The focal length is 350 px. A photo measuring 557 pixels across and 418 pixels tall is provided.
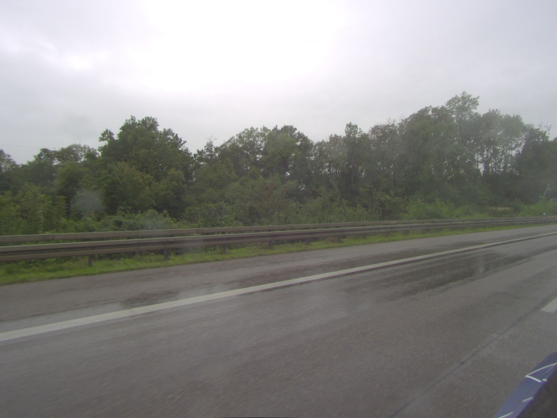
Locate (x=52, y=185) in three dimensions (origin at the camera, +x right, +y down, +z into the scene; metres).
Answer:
(-48.07, -4.81, 70.83)

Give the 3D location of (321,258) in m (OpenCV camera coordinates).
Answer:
(1.25, 1.39, 10.14)

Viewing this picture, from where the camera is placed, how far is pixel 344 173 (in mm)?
77123

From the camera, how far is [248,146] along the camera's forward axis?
7850cm

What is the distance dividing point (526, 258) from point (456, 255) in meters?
1.86

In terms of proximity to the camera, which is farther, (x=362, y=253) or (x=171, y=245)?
(x=362, y=253)

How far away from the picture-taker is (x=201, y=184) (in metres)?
52.1

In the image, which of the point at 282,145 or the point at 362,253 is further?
the point at 282,145

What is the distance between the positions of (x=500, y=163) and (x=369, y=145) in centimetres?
3368

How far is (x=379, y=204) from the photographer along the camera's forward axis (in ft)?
114

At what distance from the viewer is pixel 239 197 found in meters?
19.6

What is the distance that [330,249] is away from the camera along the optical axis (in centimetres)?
1244

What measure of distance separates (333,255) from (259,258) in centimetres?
239

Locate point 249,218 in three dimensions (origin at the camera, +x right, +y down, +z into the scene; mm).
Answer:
(-1496, 453, 17645)

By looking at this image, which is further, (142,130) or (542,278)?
(142,130)

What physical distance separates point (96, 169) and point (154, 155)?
830 inches

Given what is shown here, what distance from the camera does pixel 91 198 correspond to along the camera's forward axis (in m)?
40.8

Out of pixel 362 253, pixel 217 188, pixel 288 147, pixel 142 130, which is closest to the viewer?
pixel 362 253

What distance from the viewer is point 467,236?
61.4ft

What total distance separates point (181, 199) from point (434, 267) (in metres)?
47.2

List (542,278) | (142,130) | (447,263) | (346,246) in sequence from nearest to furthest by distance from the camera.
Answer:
1. (542,278)
2. (447,263)
3. (346,246)
4. (142,130)

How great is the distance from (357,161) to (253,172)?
3758 cm

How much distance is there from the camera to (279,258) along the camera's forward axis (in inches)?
394
